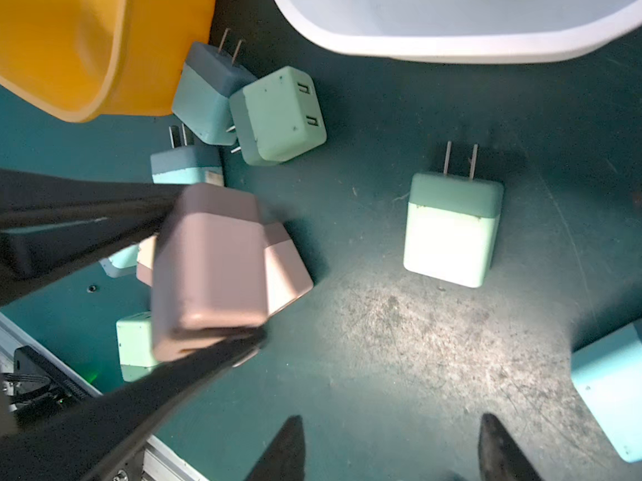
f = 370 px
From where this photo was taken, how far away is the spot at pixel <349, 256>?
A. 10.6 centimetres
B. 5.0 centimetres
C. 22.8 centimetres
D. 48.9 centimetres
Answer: C.
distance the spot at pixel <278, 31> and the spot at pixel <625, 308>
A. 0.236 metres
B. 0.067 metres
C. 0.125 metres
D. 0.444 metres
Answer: A.
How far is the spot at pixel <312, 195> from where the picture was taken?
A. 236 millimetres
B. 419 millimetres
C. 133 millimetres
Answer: A.
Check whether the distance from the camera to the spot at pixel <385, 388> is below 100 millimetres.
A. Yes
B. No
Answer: B.
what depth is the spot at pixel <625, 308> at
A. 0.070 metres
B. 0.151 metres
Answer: B.
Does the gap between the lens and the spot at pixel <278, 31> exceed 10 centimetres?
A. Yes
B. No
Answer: A.
